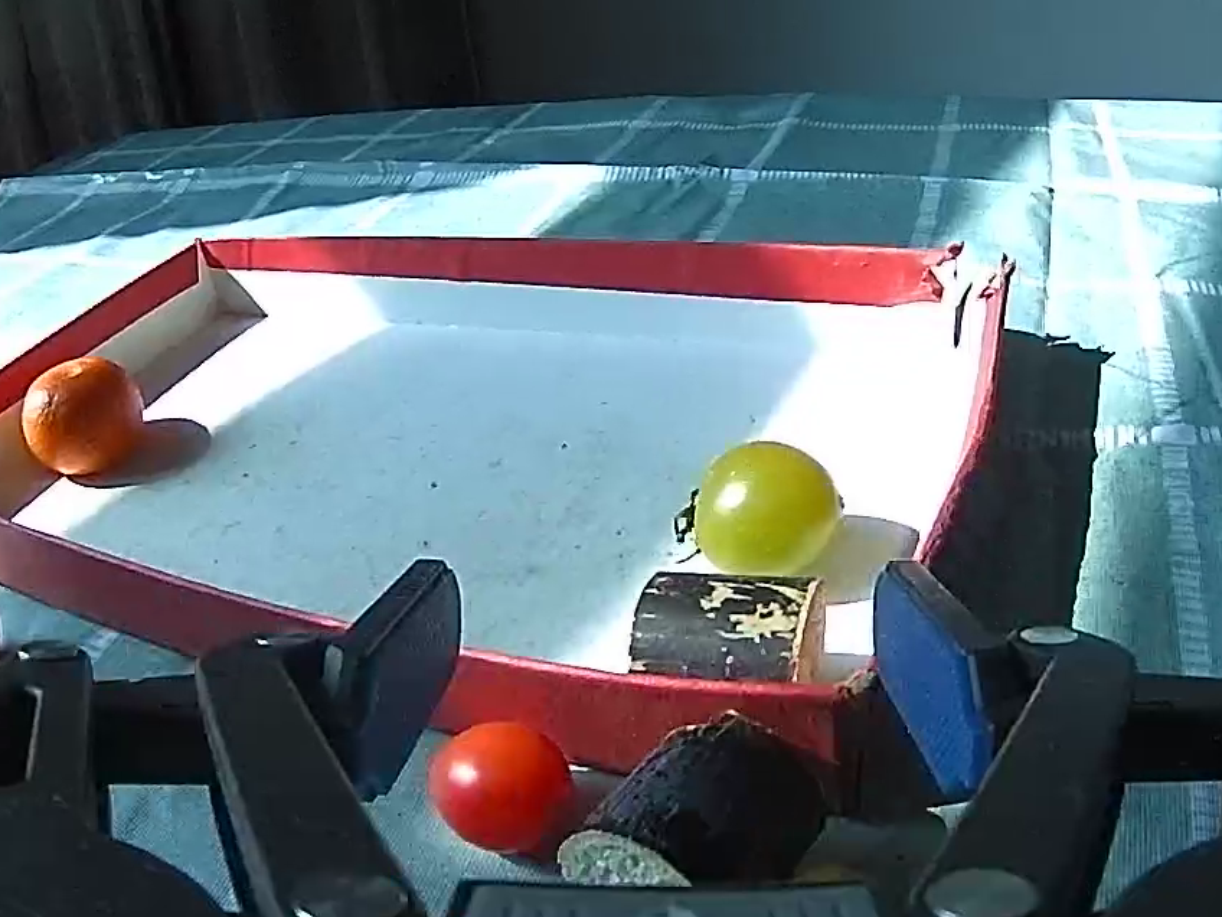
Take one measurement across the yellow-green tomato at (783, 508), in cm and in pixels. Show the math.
True span ~ 3.4 cm
Endpoints: (693, 508), (842, 508)
Apparent span = 842 - 693 = 149 px
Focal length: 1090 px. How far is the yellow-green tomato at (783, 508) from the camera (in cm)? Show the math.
Distance = focal length * true span / apparent span = 1090 * 3.4 / 149 = 24.9 cm
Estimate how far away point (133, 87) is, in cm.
98.9
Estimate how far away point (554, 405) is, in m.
0.337
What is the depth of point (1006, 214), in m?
0.445
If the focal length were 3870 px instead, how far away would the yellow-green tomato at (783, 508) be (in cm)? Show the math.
Distance = focal length * true span / apparent span = 3870 * 3.4 / 149 = 88.3 cm
